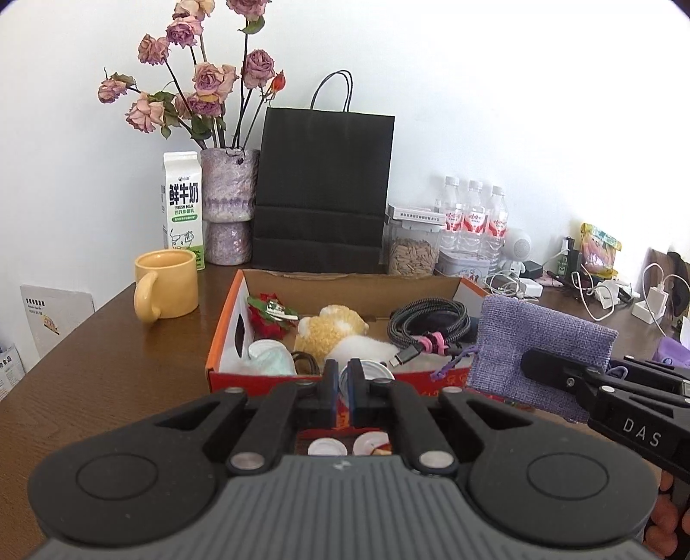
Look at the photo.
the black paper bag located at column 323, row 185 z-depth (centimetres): 59.5
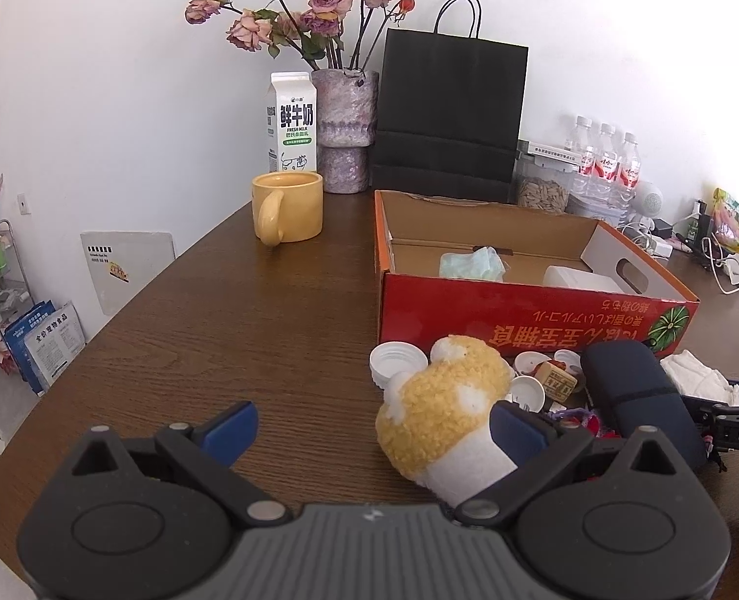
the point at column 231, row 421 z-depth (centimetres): 11.0
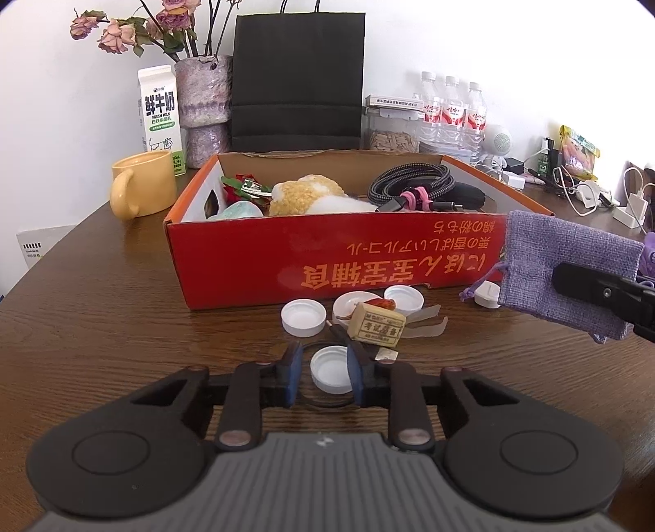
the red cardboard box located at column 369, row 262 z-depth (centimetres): 21.4
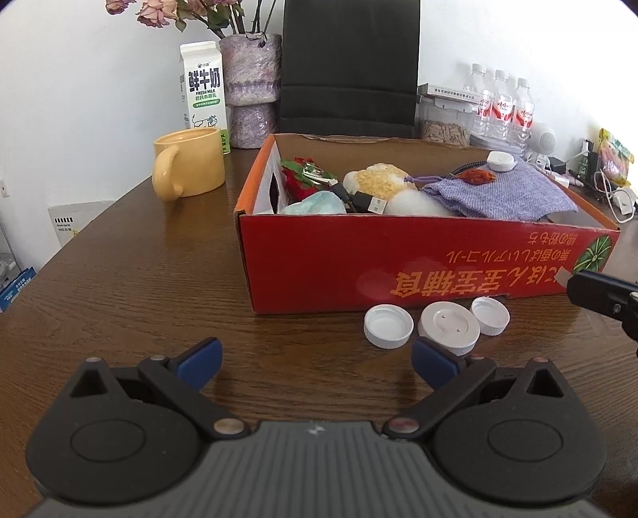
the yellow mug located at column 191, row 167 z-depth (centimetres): 33.5
